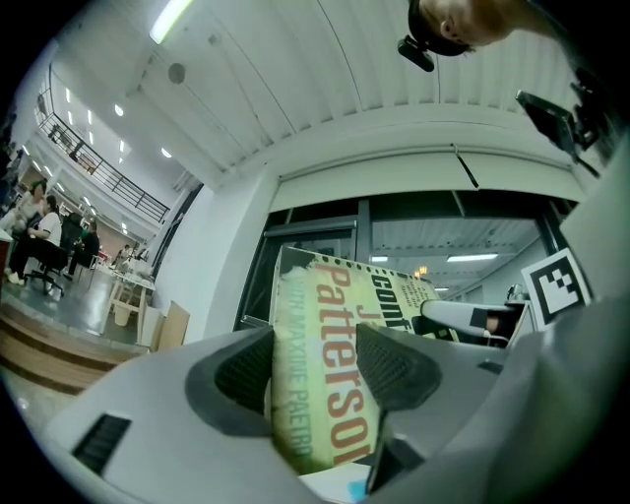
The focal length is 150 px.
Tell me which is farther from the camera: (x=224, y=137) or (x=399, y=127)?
(x=224, y=137)

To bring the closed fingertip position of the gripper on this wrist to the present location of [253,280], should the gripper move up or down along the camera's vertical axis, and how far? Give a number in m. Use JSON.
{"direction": "down", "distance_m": 0.150}

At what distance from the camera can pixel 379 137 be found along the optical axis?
3.073 feet

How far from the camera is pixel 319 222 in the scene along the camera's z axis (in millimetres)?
1052

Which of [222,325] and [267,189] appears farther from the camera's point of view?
[267,189]

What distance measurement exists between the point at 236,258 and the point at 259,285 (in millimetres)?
281

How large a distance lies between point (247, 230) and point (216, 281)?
46.6 centimetres

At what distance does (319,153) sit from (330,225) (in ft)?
2.457

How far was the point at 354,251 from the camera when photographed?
0.847m

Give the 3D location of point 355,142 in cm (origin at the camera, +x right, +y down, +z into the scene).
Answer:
(33.3, -92.3, 102.4)

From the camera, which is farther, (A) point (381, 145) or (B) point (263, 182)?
(B) point (263, 182)

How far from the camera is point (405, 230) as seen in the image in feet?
8.203

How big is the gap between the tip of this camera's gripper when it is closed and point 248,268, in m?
1.172

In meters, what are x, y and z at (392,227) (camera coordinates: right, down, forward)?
(1.400, -0.489, 2.501)

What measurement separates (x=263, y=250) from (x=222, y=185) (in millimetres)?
1277

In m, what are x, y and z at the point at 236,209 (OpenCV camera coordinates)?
(-0.697, -0.406, 1.203)

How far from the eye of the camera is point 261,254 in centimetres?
121.2

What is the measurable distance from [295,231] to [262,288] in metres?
0.525

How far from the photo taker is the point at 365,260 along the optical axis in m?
0.790

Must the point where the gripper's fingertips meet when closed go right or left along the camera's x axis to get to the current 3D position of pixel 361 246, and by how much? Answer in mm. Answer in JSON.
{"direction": "right", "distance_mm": 259}

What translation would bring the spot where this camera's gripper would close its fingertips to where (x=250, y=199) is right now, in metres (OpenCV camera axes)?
(-0.564, -0.531, 1.067)

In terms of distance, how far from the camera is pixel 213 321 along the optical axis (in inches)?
33.58

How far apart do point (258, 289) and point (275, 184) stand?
104.9cm

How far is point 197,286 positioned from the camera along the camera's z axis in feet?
3.257

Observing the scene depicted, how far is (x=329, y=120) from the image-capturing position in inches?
41.81
